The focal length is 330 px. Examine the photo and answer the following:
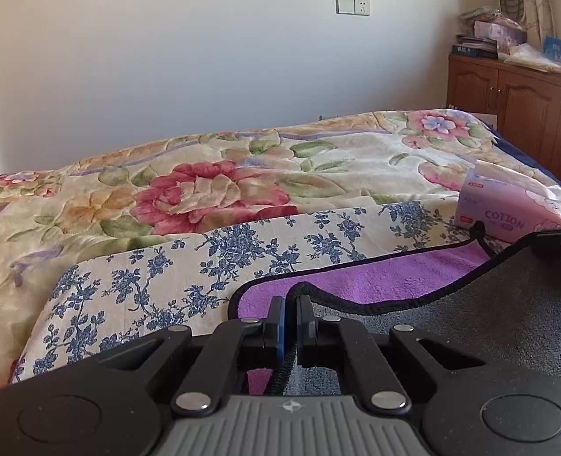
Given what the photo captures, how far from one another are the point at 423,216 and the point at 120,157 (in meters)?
0.669

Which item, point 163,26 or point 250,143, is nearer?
point 250,143

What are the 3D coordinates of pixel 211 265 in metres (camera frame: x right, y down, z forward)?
(-0.075, 0.041, 0.350)

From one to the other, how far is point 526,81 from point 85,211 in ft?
5.310

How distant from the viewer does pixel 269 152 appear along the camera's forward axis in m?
0.692

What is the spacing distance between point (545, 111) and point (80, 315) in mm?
1575

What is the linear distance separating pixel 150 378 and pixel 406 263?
30.3 centimetres

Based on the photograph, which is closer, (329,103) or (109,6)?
(109,6)

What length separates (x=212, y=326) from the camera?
0.272 m

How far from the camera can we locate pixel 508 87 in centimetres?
115.2

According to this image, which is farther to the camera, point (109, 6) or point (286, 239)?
point (109, 6)

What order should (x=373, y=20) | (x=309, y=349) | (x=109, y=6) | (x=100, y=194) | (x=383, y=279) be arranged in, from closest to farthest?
(x=309, y=349), (x=383, y=279), (x=100, y=194), (x=109, y=6), (x=373, y=20)

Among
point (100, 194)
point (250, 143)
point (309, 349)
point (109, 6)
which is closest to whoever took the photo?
point (309, 349)

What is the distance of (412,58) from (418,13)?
0.872ft

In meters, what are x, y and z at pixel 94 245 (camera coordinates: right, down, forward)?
(-0.257, 0.024, 0.404)

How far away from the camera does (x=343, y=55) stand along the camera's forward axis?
1.432m

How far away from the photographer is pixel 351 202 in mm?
465

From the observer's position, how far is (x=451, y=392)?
0.191 feet

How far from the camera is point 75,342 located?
0.252 metres

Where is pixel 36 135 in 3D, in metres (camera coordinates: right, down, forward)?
(-1.237, -0.464, 1.283)

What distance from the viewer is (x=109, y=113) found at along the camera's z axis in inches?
52.83

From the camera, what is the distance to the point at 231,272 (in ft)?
1.116

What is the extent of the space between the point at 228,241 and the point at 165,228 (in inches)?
5.32
